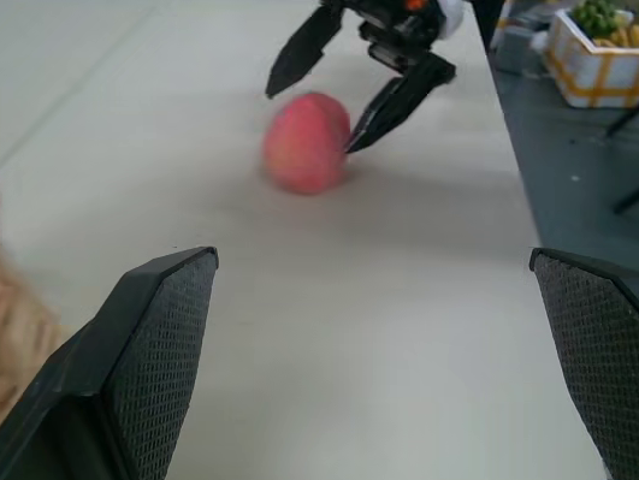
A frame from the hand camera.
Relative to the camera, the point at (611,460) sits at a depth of 7.3 cm.
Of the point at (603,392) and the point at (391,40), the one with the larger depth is the point at (391,40).
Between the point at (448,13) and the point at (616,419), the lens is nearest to the point at (616,419).
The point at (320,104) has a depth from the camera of 30.8 cm.
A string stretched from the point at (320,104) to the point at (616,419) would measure 26.7 cm.
